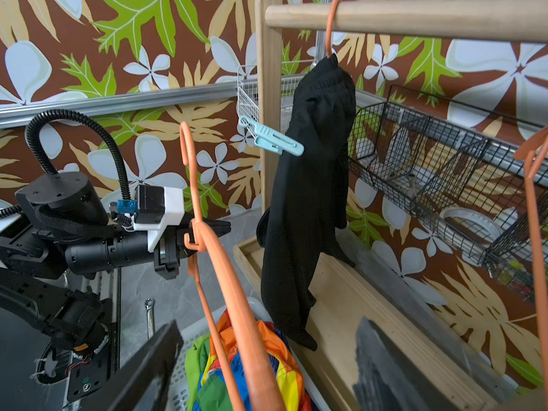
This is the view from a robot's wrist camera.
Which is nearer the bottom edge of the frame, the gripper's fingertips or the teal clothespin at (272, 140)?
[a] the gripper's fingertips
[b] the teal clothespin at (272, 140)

a

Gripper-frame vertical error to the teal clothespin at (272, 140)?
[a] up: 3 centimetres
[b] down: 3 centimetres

a

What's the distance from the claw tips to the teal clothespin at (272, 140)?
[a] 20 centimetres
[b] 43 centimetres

a

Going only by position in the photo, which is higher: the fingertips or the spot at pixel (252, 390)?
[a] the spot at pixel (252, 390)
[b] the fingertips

b

